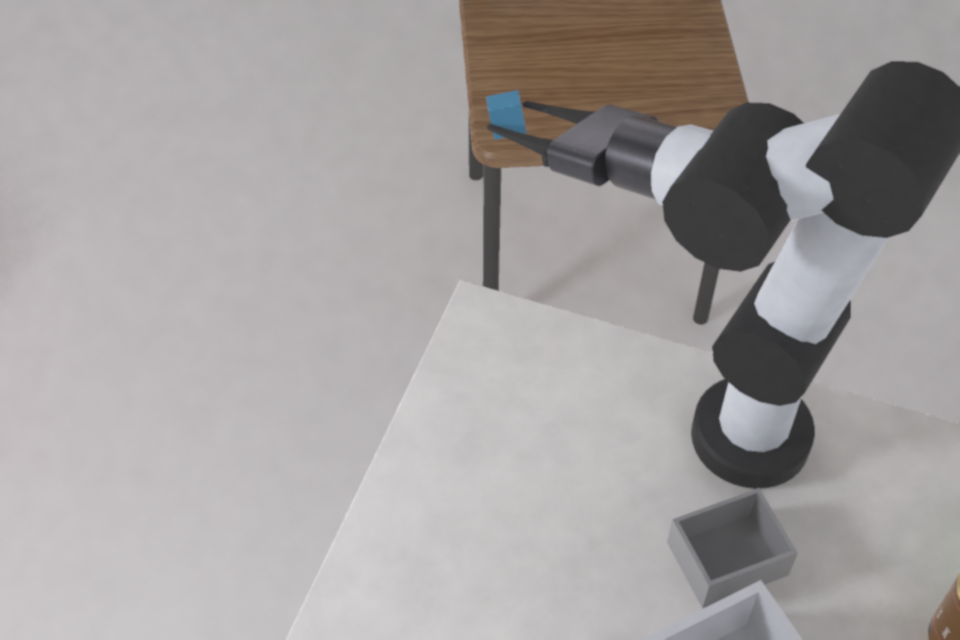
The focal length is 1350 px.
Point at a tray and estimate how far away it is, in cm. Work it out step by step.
Location: (731, 546)
Edges: (680, 566), (782, 527)
Size in the image = sqrt((782 - 680)**2 + (566 - 527)**2) = 109 px
True size ~ 11.0 cm
Depth = focal length * true size / size in the image = 1350 * 11.0 / 109 = 136.2 cm
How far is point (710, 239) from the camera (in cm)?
113.0
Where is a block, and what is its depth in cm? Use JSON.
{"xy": [506, 112], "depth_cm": 131.5}
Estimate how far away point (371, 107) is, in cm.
276.6
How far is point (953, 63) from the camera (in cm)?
285.1
